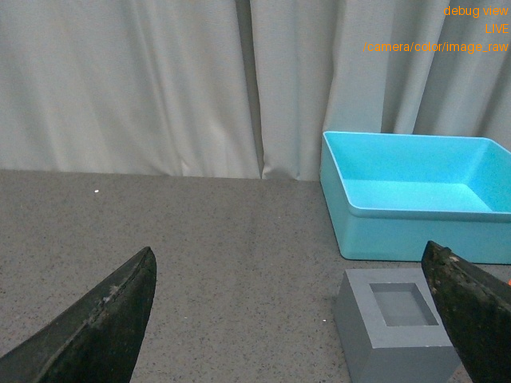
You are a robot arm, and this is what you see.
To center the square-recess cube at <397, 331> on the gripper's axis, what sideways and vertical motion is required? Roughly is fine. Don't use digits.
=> right twelve centimetres; down eighteen centimetres
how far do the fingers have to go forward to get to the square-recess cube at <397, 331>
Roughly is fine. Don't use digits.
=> eleven centimetres
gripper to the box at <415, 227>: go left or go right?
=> right
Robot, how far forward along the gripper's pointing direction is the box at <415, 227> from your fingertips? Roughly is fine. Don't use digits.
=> twenty-six centimetres
